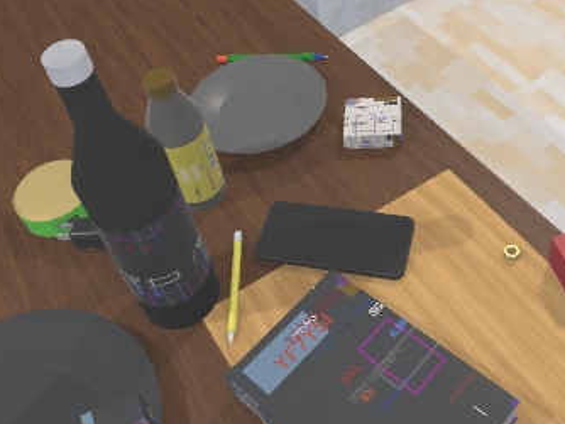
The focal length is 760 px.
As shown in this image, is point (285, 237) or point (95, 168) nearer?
point (95, 168)

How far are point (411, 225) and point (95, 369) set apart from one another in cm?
32.0

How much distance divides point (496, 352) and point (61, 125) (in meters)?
0.57

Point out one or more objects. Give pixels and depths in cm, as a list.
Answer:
- can (48, 200): 80.5 cm
- phone (335, 239): 74.2 cm

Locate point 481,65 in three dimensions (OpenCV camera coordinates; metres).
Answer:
(0.479, -0.354, 1.795)

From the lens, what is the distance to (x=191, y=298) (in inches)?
27.32

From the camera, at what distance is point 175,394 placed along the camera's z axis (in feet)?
2.23

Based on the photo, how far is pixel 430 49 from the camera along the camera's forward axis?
1.86 meters

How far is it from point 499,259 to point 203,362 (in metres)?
0.29

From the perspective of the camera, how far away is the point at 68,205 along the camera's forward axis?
2.610 ft

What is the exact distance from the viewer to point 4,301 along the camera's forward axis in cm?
77.7

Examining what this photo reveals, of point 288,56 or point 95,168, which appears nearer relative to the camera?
point 95,168

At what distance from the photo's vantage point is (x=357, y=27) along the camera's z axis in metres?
1.96

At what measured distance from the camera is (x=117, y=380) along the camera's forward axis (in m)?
0.69

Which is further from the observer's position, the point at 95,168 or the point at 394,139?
the point at 394,139

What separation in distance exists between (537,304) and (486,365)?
7.5 cm

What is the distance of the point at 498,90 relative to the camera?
1733 mm

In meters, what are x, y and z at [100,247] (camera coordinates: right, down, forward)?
(-0.184, 0.035, 0.787)
